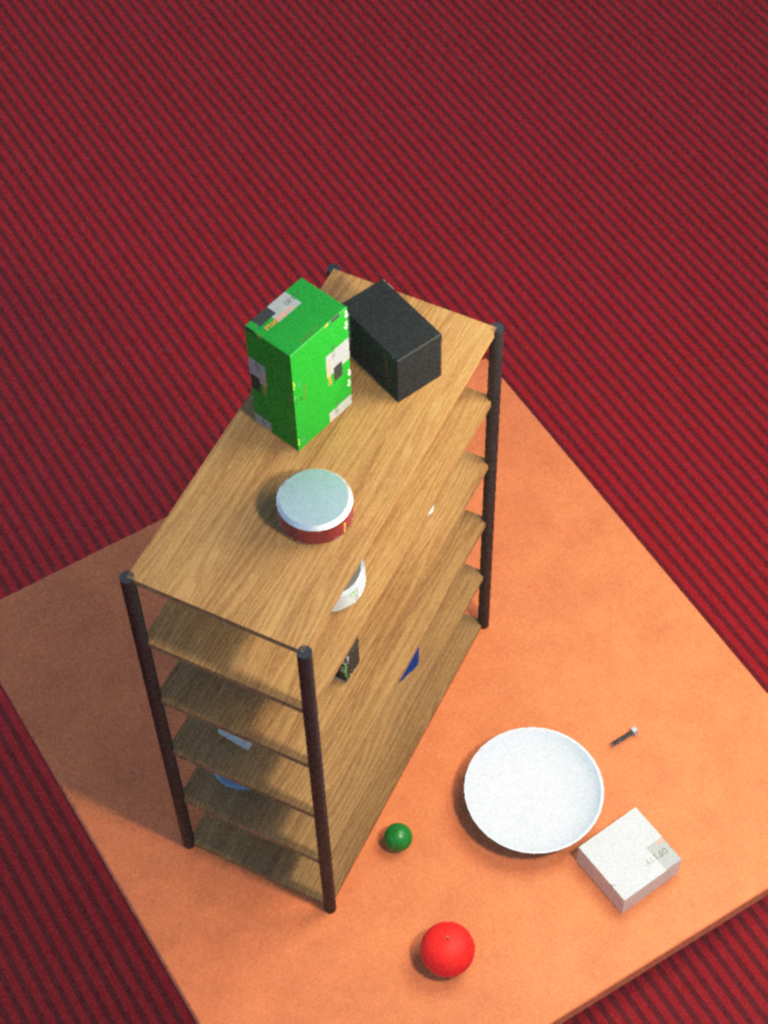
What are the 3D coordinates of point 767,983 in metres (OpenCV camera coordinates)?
(0.639, 0.785, 3.218)

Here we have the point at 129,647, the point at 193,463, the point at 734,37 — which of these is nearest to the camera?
the point at 129,647

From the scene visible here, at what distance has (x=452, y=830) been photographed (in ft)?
8.809

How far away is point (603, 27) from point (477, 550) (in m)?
2.042

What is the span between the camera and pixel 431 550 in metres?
2.457

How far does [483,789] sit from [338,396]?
0.736m

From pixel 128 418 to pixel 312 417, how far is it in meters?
1.781

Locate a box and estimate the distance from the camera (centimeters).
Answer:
(393, 340), 220.7 centimeters

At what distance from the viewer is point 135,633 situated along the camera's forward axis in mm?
2204

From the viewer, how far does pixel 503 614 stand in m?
2.884

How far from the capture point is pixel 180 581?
211.7 centimetres

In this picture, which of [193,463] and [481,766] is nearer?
[481,766]

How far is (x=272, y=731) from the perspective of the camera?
7.587 feet

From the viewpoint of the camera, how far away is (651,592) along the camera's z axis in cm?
290.1

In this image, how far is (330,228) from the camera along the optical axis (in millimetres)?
4207

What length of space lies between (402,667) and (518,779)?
31.9cm

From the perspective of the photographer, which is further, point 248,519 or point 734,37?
point 734,37

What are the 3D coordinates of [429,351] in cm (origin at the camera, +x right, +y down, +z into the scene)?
(5.2, -18.4, 222.0)
